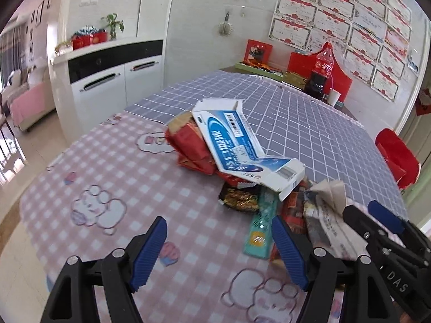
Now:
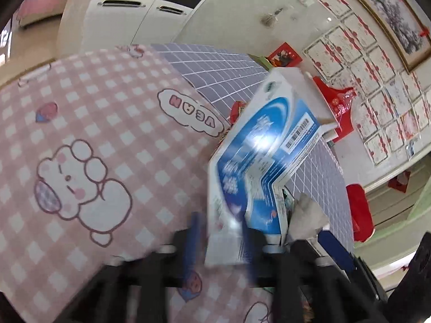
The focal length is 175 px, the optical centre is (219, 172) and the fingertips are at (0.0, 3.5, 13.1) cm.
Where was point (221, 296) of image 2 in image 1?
[199, 262]
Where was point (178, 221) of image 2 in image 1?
[156, 211]
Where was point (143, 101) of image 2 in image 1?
[126, 150]
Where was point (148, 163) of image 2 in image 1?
[134, 183]
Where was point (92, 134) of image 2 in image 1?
[99, 179]
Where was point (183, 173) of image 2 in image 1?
[159, 182]
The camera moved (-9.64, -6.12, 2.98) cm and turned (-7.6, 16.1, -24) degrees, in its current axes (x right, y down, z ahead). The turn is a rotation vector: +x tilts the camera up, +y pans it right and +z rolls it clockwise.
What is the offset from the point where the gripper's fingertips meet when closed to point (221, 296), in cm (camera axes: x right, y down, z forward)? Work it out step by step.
Same point in image 1: (199, 262)
Lens distortion: too large to triangulate
Depth by eye ~ 12.2 cm
Right of the camera ~ 0.1 cm
Down from the camera ~ 10.7 cm
Offset = (right, down, depth) - fingertips = (0.1, 10.7, 12.2) - (0.0, 3.5, 13.1) = (0.1, 7.2, -0.9) cm
Between the fingers? no
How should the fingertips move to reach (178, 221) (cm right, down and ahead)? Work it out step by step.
Same point in image 1: (156, 211)
Lens distortion: small
Corrected for the turn = (156, 211) rotated by (7.6, -16.1, 24) degrees = (87, 148)
Shift in x = 87 - 178 = -91 px
Pixels from centre = 87 - 219 = -132 px
Depth = (focal length * move right - pixels from centre * move ahead) / shift = (175 * (-9.64) - (-132) * 2.98) / (-91) = (-1687 - (-393.36)) / (-91) = -1293.64 / (-91) = 14.2 cm
Right of the camera ~ -3.6 cm
Down from the camera ~ 4.2 cm
Offset = (right, down, depth) - fingertips = (-3.6, 4.2, 14.2) - (0.0, 3.5, 13.1) = (-3.6, 0.7, 1.1) cm
Between the fingers? maybe
